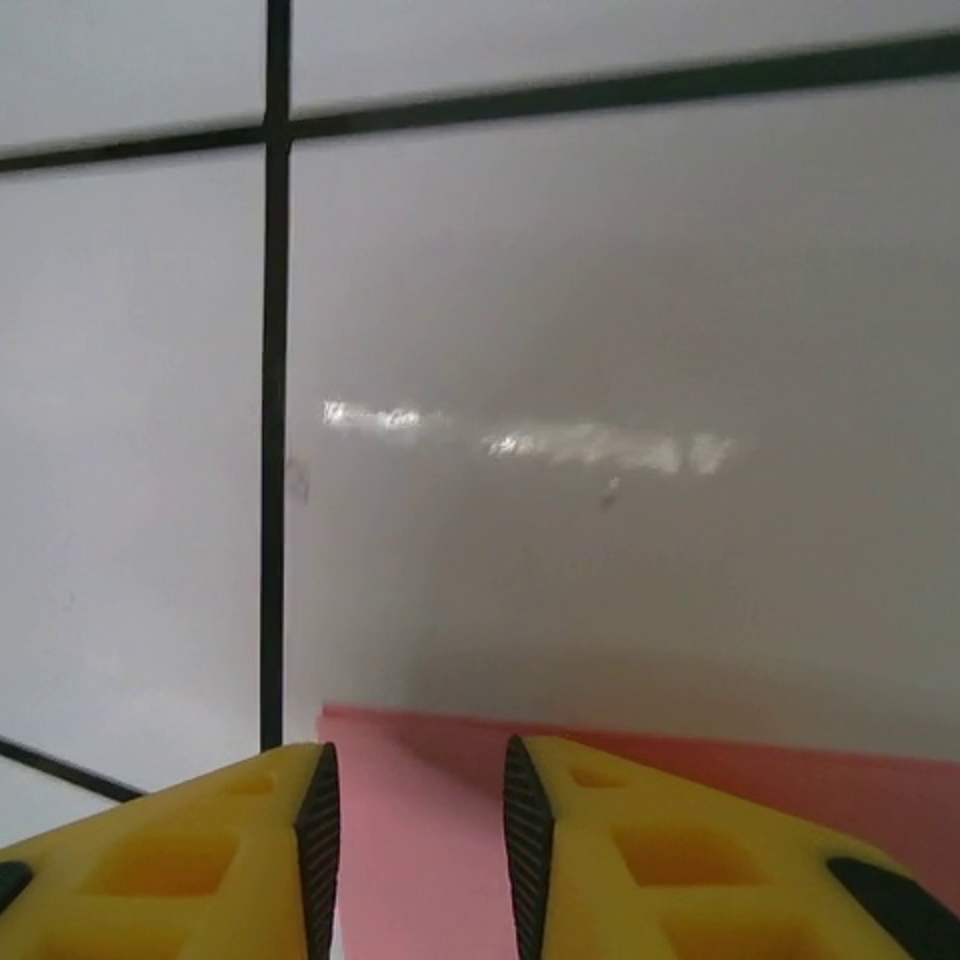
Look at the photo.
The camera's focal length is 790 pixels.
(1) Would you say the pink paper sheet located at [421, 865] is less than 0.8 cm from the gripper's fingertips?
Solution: no
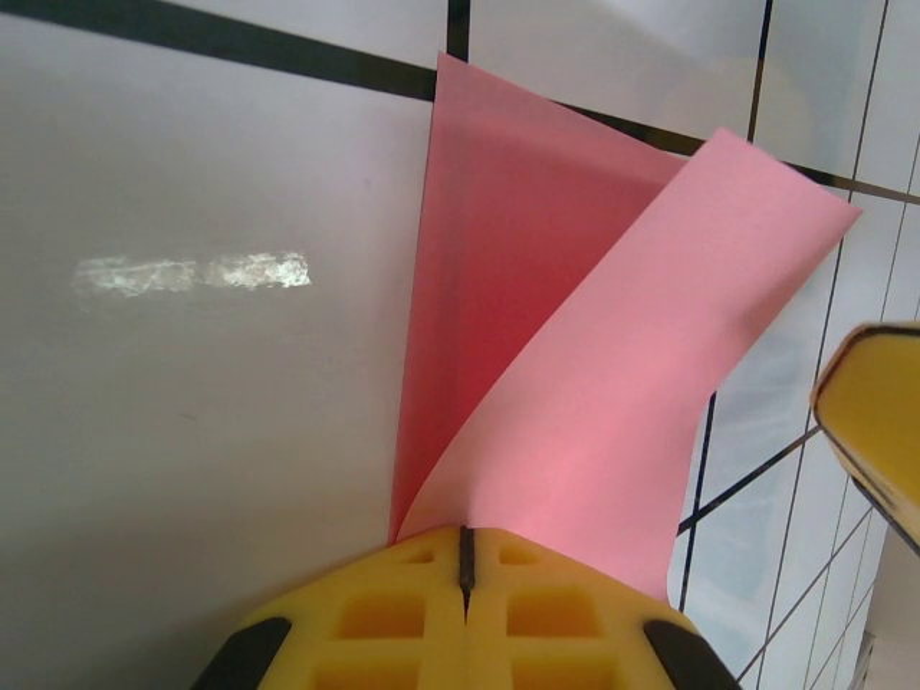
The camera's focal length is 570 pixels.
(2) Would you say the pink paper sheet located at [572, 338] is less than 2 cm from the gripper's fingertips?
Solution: no
